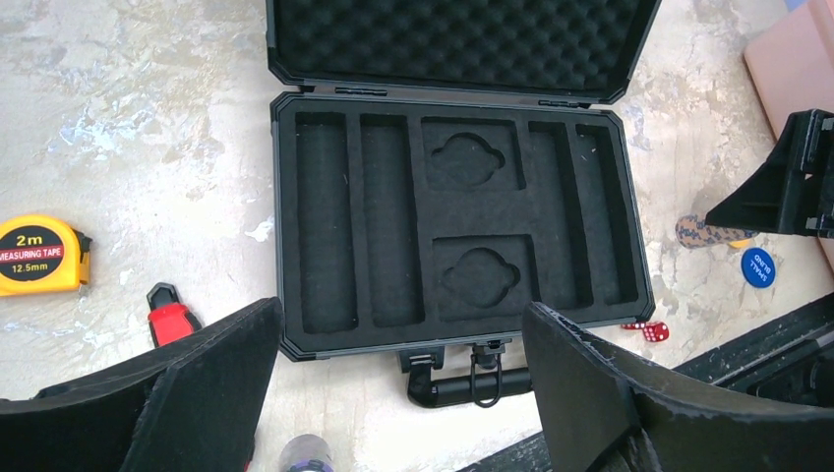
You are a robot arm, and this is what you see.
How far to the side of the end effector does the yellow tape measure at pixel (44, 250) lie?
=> Probably 26.2 cm to the left.
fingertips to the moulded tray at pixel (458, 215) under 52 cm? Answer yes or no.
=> yes
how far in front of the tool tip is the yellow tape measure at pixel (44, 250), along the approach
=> 11.2 cm ahead.
